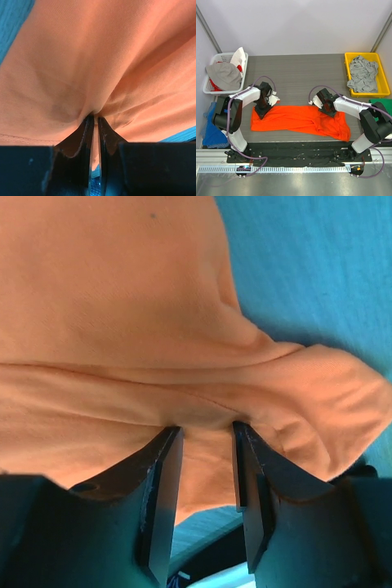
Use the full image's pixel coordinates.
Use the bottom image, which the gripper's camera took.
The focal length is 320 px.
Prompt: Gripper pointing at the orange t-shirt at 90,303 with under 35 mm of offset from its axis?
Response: No.

